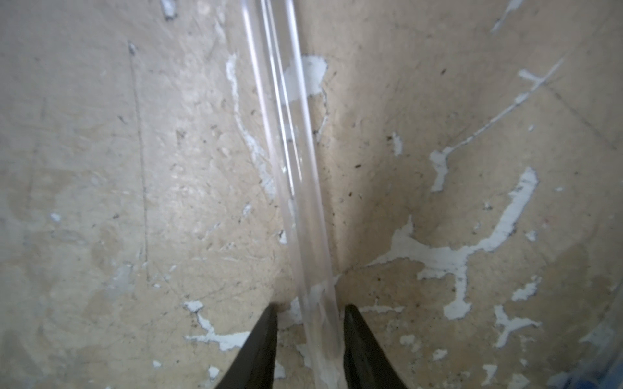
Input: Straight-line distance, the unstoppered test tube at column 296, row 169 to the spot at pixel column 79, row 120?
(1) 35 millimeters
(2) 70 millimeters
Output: 2
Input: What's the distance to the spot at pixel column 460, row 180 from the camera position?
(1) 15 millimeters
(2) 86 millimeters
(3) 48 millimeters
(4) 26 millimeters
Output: 2
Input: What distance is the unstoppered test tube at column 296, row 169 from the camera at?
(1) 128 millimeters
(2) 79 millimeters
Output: 2
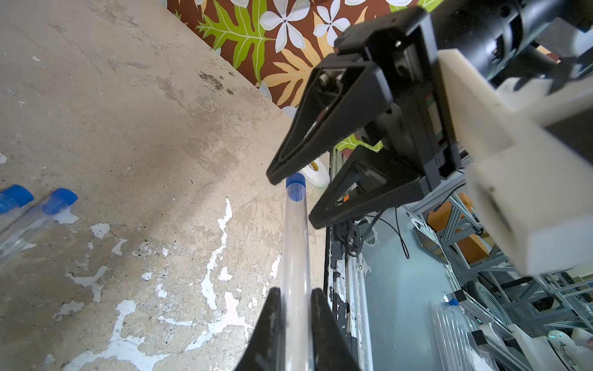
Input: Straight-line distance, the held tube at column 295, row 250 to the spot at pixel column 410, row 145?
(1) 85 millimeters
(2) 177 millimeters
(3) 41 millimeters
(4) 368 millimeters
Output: 1
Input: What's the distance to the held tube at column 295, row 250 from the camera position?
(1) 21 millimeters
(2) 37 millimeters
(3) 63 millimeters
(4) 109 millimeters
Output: 4
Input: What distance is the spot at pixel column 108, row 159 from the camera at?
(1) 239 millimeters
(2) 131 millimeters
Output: 1
